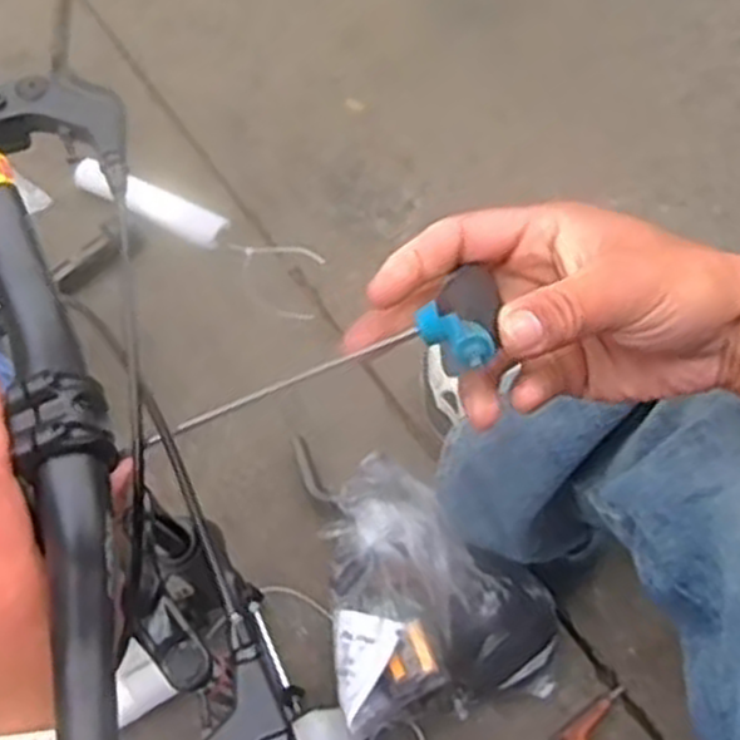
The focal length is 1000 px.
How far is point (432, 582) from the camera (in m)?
0.876
